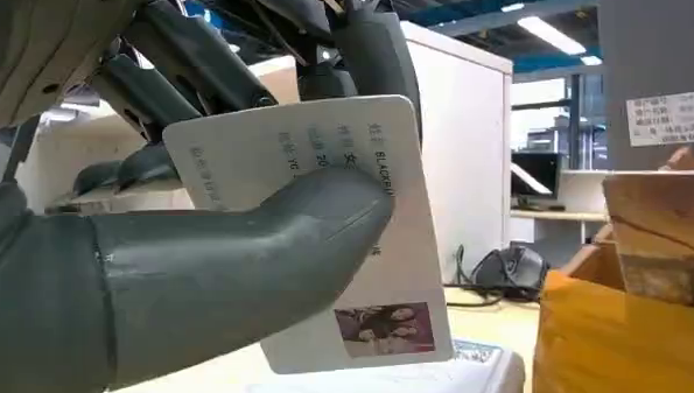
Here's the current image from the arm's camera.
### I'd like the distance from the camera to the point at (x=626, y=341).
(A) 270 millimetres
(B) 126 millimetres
B

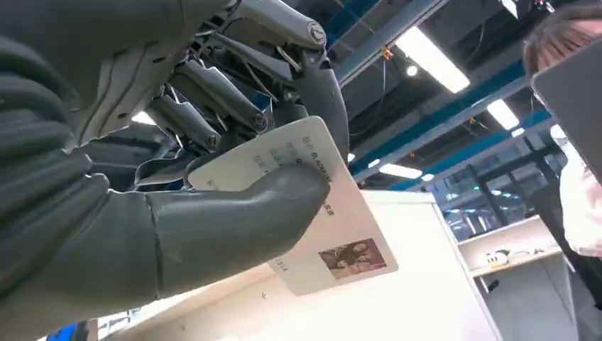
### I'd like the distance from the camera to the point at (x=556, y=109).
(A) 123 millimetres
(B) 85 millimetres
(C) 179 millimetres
C

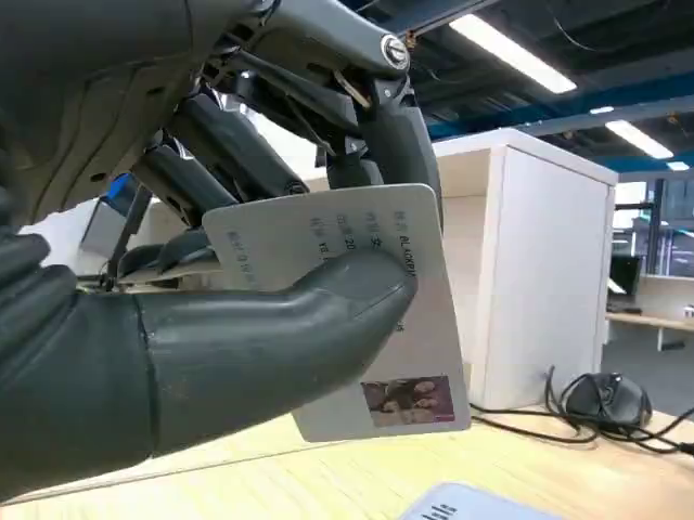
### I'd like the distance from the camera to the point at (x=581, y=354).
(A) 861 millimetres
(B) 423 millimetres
B

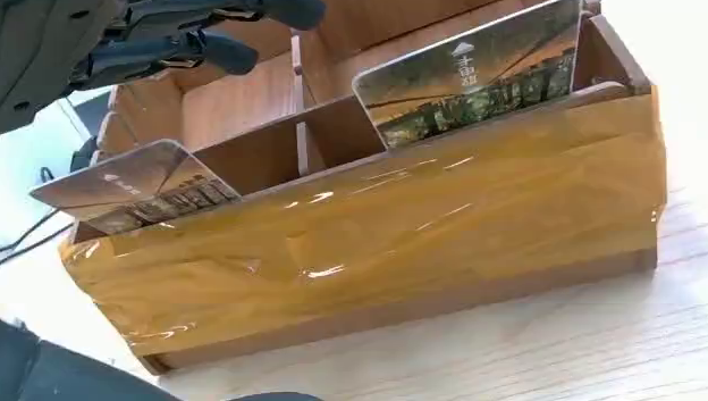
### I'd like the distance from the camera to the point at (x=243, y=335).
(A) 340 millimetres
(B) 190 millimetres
B

